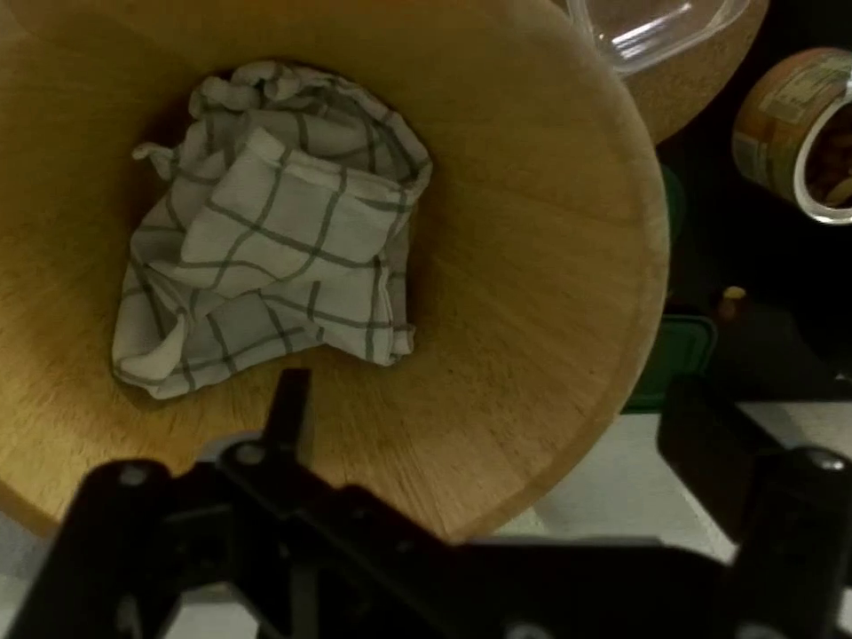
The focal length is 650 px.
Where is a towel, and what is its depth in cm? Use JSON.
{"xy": [269, 247], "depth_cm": 33.7}
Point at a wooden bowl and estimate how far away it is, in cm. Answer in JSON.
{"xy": [12, 193], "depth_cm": 26.4}
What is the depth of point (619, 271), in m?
0.28
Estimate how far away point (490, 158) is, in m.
0.31
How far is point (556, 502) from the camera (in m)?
0.45
